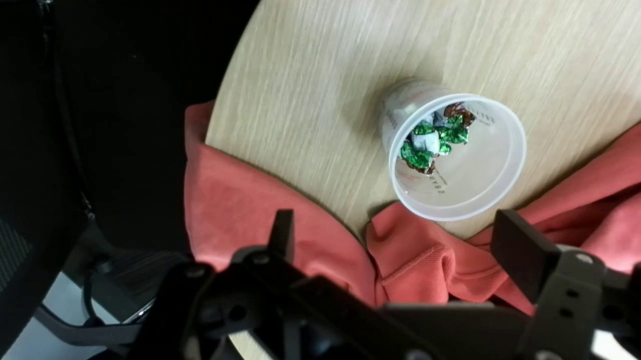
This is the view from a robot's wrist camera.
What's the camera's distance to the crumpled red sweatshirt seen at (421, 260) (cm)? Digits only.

33.9

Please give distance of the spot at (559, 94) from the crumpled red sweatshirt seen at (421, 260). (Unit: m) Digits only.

0.211

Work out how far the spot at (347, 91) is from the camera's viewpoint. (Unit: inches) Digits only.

13.1

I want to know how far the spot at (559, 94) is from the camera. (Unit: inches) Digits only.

14.1

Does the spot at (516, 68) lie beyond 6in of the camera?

Yes.

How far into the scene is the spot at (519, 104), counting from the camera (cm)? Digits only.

35.9

